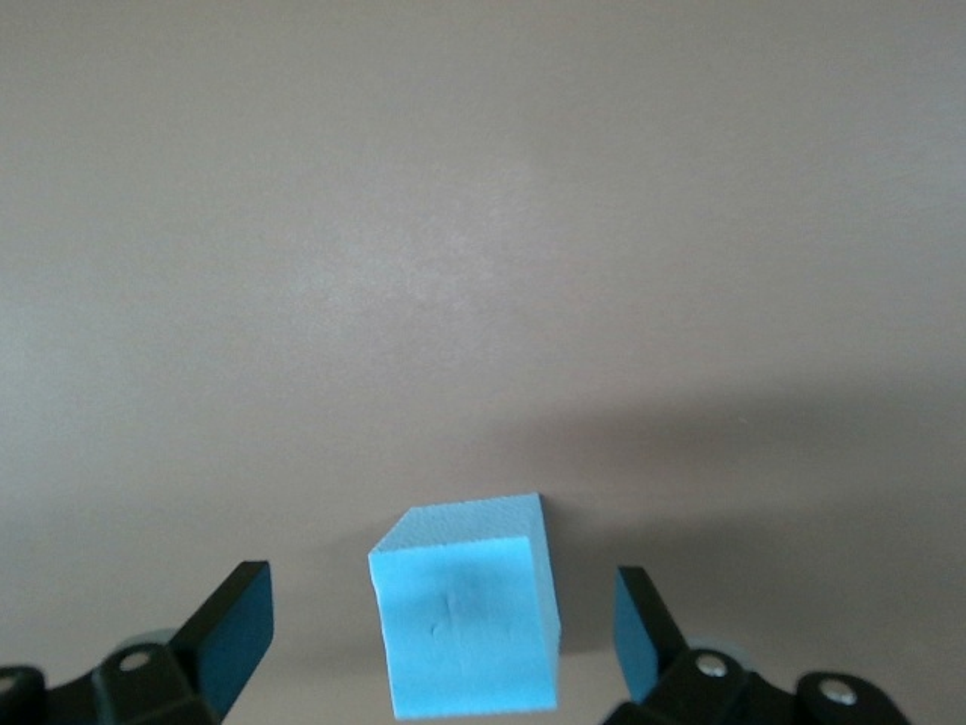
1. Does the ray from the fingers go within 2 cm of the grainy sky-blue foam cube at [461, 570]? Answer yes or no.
Yes
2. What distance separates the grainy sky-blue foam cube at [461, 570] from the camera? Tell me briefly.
18.9 cm.
